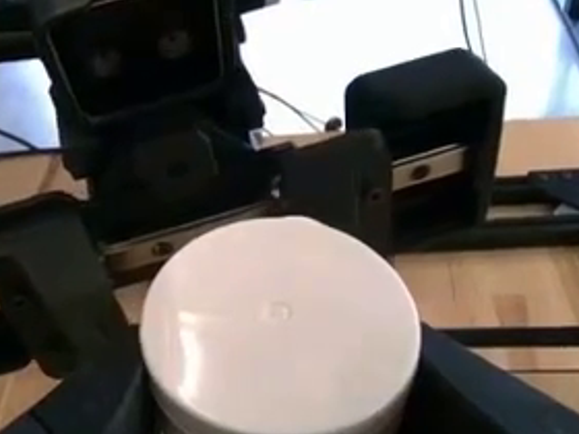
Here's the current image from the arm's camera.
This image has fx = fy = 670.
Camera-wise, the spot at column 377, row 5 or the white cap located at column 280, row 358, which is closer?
It looks like the white cap located at column 280, row 358 is nearer.

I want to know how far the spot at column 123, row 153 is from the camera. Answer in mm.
Maybe 178 millimeters.

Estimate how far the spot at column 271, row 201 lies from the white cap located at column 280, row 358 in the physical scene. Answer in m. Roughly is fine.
About 0.10 meters apart.

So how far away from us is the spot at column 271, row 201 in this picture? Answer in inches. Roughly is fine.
Maybe 7 inches.

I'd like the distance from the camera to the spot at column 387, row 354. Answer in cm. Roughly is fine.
Estimated at 9 centimeters.

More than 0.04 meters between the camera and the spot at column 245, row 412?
Yes

